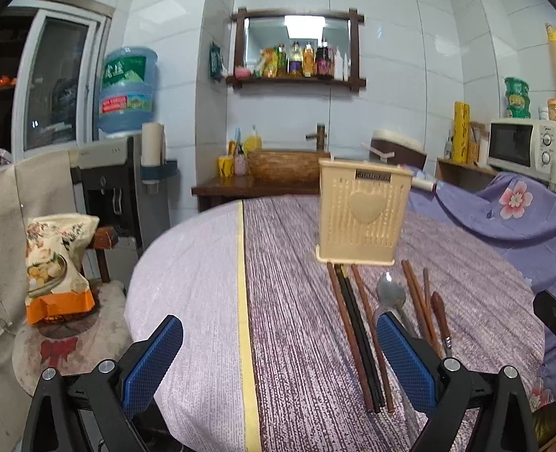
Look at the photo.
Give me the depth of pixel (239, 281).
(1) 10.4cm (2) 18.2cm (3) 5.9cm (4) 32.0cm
(4) 32.0cm
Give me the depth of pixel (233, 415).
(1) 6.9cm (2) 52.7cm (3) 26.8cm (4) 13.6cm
(4) 13.6cm
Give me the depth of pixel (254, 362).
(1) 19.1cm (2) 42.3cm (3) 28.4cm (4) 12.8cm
(1) 19.1cm
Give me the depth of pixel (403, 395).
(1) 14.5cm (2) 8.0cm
(1) 14.5cm
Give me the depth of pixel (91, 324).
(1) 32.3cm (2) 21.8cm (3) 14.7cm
(1) 32.3cm
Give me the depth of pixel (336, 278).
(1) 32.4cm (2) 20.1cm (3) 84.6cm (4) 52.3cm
(1) 32.4cm
